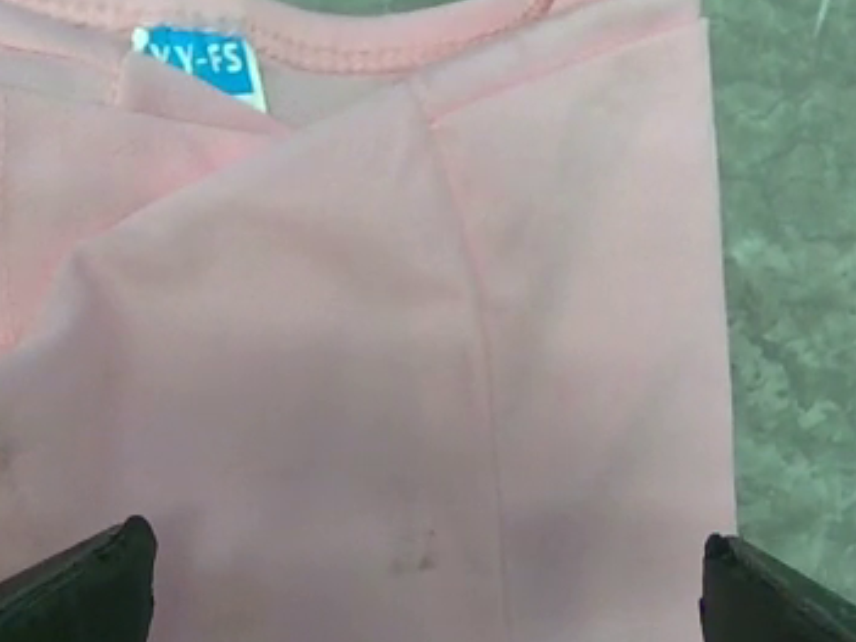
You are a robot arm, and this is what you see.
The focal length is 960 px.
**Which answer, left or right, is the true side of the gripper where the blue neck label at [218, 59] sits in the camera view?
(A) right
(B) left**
B

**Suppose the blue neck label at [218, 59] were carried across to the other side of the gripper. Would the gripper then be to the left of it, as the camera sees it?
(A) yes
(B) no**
A

